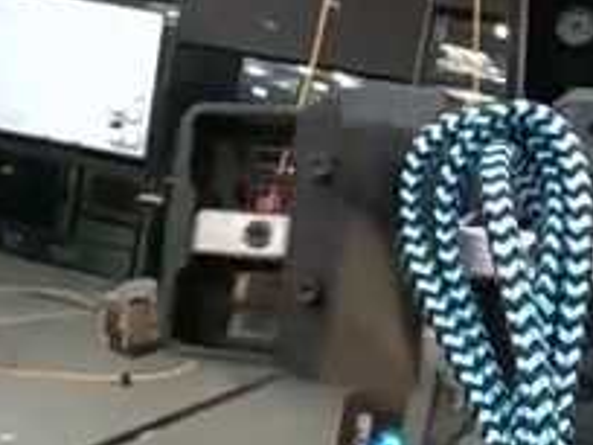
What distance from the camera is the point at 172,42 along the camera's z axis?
4.908 m

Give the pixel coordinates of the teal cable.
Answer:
[495,239]

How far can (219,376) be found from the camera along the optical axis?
448.5cm

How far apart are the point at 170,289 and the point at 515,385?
0.119m

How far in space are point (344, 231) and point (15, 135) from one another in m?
4.982

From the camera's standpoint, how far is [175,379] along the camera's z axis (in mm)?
4319

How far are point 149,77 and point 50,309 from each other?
136.4cm

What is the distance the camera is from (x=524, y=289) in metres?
0.109

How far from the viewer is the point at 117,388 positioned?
4080 millimetres

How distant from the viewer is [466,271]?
119 millimetres

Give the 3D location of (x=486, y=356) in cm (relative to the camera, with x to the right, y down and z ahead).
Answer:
(2.3, 1.6, 11.1)

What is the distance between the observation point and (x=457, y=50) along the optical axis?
4.598 metres

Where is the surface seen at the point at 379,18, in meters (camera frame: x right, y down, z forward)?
(0.421, -0.973, 4.693)

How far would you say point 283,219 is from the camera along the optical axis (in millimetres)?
208

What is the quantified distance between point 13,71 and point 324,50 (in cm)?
150.4
